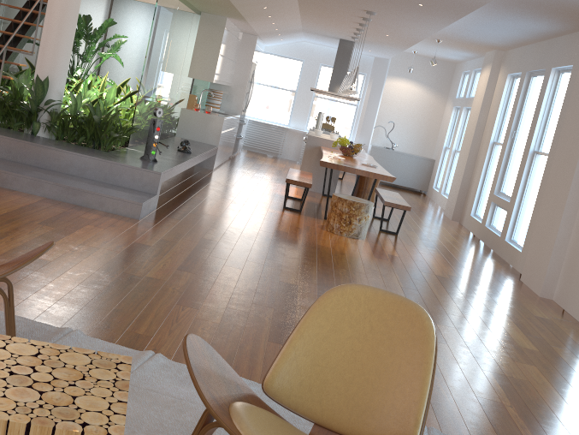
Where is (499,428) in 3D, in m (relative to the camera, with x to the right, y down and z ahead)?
(1.01, 1.02, 3.78)

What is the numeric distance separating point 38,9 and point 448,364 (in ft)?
24.0

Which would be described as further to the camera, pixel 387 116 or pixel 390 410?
pixel 387 116

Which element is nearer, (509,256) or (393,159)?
(509,256)

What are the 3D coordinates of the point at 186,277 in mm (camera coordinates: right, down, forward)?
(-702, 403, 5127)

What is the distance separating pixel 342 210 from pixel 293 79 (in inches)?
342

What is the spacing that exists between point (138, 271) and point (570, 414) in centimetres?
271

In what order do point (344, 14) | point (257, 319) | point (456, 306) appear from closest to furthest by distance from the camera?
1. point (257, 319)
2. point (456, 306)
3. point (344, 14)

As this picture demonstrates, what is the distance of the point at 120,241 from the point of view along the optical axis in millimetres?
5683

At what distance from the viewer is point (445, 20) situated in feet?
28.0

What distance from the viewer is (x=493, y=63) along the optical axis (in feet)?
38.5

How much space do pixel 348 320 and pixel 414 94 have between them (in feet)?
44.3

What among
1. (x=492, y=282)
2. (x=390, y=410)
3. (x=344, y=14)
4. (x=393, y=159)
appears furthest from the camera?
(x=393, y=159)

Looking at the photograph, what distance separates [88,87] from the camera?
8688 mm

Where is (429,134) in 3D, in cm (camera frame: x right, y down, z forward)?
(288, -172, 1579)

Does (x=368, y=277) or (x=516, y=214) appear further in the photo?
(x=516, y=214)

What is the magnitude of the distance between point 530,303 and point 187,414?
4.71m

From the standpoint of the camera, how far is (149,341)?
378 centimetres

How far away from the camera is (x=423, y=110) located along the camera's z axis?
619 inches

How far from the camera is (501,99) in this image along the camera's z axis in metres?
11.2

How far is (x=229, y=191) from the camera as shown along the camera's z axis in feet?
31.6

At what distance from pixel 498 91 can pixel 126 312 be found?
345 inches

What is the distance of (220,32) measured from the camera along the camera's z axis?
11158mm
